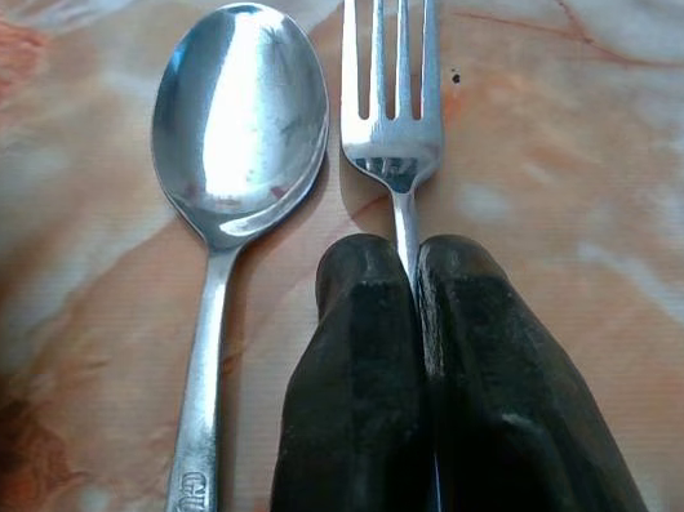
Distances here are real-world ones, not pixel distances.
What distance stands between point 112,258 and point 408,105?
0.085 m

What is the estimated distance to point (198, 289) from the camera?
0.110 m

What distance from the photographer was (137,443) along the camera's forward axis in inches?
3.73

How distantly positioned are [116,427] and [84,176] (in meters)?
0.063

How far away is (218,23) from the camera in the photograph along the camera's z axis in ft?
0.399

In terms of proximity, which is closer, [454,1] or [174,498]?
[174,498]

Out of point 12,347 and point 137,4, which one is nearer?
point 12,347

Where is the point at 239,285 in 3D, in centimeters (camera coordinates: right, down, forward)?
(-2.2, 0.7, 11.1)

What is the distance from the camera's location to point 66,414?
9.9 centimetres

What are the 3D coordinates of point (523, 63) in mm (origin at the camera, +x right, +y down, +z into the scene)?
(51, -54, 147)

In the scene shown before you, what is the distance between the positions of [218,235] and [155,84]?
0.188 ft

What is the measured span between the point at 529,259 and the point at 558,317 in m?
0.014

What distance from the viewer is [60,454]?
9.5 cm

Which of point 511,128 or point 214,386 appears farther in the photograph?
point 511,128

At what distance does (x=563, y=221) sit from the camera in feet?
0.402

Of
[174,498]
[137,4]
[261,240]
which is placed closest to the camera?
[174,498]

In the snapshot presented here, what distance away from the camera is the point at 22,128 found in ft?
0.443

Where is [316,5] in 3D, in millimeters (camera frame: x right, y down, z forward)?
(-8, -75, 157)

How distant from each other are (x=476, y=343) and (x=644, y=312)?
0.067 m

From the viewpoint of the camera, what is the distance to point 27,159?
13.0 centimetres

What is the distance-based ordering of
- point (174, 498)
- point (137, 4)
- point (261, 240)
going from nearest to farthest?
point (174, 498), point (261, 240), point (137, 4)

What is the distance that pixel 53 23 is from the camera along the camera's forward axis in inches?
6.08
